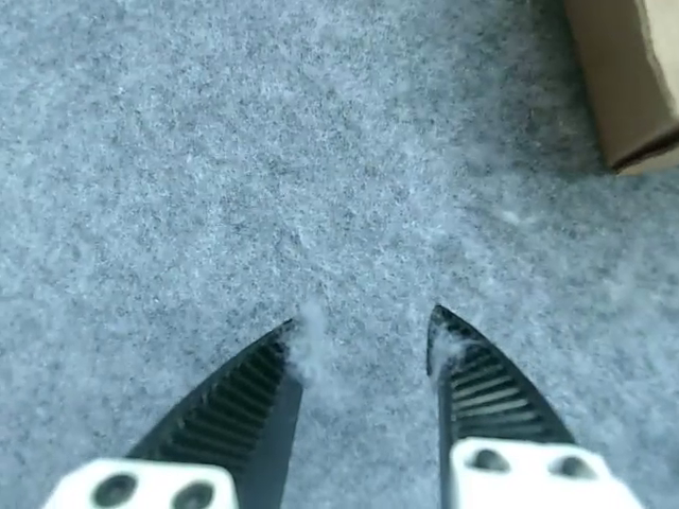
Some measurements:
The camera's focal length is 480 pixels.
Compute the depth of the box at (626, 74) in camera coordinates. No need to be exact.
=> It's roughly 12 cm from the lens.
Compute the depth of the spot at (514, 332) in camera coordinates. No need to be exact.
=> It's roughly 14 cm from the lens.
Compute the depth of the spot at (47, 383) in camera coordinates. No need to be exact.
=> It's roughly 16 cm from the lens.
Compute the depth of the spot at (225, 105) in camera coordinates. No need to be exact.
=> It's roughly 16 cm from the lens.
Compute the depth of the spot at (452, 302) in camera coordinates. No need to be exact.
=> It's roughly 14 cm from the lens.
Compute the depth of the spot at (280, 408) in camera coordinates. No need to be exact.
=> It's roughly 10 cm from the lens.
